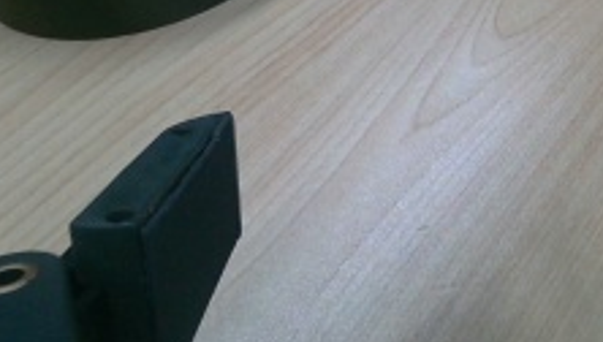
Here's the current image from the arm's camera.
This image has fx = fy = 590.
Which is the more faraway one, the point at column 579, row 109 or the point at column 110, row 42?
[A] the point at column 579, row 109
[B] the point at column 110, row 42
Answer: [B]
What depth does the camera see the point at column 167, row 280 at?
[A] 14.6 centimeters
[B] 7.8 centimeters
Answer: [B]
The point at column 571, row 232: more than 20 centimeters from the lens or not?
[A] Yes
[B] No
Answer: [B]
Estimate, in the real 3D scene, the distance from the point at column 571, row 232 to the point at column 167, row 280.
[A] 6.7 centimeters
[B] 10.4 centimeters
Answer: [B]
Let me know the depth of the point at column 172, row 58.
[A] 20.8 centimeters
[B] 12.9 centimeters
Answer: [A]
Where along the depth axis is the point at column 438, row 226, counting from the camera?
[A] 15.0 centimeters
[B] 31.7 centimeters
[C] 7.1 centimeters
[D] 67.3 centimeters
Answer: [A]
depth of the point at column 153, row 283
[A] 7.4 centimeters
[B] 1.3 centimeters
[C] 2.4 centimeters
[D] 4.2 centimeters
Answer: [A]
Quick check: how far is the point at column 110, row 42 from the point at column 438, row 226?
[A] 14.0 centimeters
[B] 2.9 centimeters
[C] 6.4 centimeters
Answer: [A]
